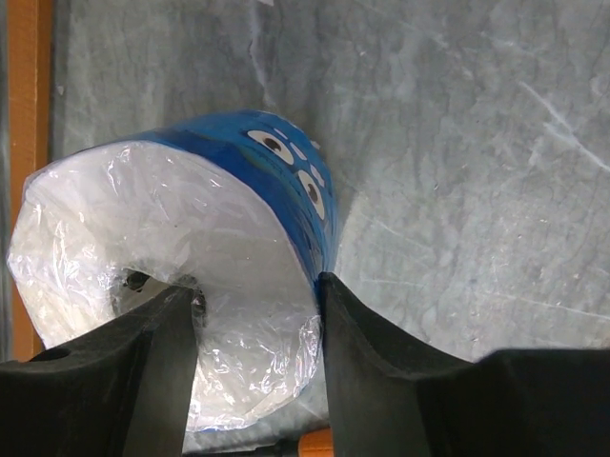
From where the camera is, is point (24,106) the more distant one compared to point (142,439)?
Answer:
Yes.
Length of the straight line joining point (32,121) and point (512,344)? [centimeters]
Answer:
29.9 cm.
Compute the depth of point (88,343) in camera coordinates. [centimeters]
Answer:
7.9 cm.
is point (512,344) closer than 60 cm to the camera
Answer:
Yes.
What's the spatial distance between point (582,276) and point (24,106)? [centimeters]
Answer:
31.1 cm.
